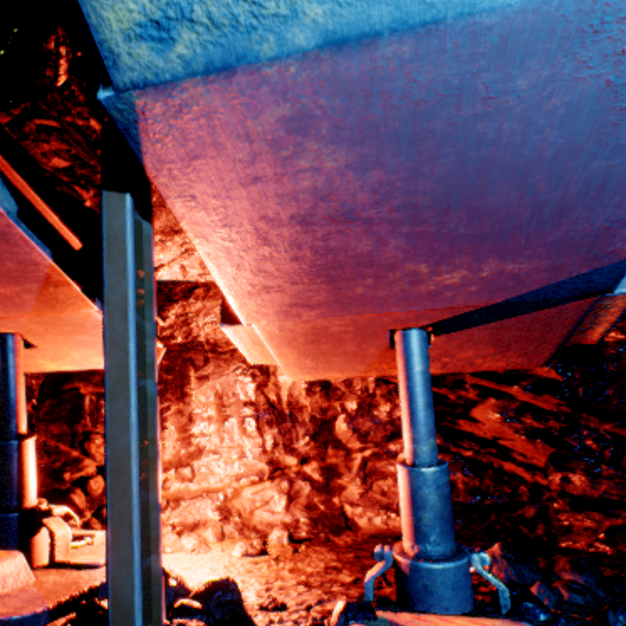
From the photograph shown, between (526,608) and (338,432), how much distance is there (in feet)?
8.68

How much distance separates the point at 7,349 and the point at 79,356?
1.78 feet

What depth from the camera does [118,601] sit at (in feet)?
5.47

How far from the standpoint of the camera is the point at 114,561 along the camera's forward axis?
5.53 ft

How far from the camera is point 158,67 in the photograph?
1.39m

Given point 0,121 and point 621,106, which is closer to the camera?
point 621,106

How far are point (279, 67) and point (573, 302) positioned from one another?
187cm

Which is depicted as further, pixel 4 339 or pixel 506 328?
pixel 4 339

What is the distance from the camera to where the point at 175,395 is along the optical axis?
5330 millimetres

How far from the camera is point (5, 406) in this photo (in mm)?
3296

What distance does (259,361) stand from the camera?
11.2 feet

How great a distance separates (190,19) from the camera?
1.31 m

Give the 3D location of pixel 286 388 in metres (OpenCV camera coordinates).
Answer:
(-0.29, 0.74, 5.23)

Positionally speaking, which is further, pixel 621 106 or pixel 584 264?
pixel 584 264

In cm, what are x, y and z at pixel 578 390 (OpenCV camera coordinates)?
(220, 67, 497)

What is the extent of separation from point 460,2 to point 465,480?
4454mm

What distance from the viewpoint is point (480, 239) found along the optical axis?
2159 mm

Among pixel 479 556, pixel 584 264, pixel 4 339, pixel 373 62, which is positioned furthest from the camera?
pixel 4 339

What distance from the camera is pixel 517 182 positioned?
6.14 feet

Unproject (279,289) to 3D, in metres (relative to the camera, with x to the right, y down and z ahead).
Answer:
(-0.17, -0.11, 2.46)

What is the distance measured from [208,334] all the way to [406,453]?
282cm

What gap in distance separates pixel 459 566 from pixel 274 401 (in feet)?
8.96

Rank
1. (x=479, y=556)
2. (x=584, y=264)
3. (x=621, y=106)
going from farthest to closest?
(x=479, y=556) → (x=584, y=264) → (x=621, y=106)
